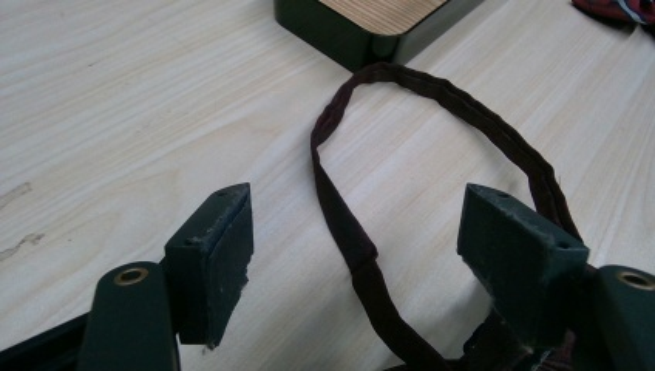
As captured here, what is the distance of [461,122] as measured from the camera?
0.632ft

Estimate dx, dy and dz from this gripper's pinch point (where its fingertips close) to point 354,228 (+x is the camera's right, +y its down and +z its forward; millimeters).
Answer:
(2, 11, 35)

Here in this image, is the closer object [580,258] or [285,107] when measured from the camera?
[580,258]

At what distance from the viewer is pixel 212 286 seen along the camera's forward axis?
0.069 m

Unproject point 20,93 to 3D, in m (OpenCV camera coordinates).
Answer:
(-0.159, -0.048, 0.173)

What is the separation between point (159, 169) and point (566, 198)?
205mm

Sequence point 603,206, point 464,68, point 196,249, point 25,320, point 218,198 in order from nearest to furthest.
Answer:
point 196,249 < point 218,198 < point 25,320 < point 603,206 < point 464,68

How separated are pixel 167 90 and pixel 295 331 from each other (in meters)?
0.143

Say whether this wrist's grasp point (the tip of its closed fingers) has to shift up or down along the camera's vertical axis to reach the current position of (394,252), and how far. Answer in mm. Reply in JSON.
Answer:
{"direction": "down", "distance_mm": 22}

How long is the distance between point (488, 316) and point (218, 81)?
177 millimetres

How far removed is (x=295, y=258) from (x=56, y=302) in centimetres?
9.2

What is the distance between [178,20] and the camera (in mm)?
213

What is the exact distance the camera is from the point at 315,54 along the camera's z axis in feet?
0.686

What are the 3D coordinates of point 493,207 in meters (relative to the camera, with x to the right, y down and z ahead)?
(0.042, 0.006, 0.085)

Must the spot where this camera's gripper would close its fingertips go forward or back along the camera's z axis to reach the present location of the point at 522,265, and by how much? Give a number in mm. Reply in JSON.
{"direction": "back", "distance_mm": 40}

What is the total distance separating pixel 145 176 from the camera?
15.5 cm

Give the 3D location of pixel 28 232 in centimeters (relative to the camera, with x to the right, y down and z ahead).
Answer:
(-12.3, 1.9, 13.7)

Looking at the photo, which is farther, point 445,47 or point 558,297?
point 445,47

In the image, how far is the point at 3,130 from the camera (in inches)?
6.32

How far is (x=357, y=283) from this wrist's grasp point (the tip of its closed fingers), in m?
0.042

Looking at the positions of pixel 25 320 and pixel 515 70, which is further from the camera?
pixel 515 70

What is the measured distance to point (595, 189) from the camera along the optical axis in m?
0.178

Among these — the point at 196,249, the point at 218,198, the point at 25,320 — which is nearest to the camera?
the point at 196,249

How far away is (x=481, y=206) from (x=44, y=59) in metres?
0.234

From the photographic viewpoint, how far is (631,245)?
16.2cm

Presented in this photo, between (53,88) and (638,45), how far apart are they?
39.1 centimetres

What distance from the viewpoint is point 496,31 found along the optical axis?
0.245 meters
